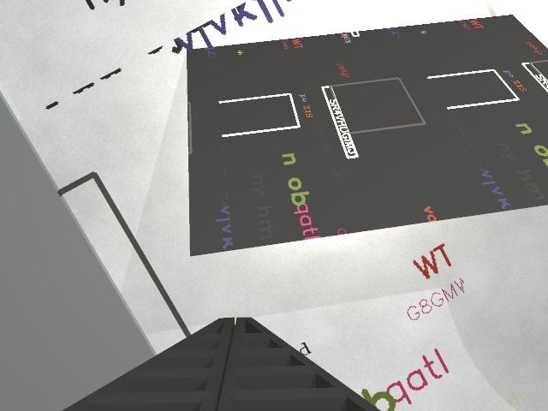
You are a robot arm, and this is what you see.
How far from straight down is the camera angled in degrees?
about 5 degrees

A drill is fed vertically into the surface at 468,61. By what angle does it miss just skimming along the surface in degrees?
about 52 degrees

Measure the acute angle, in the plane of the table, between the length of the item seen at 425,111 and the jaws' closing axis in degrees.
about 7 degrees

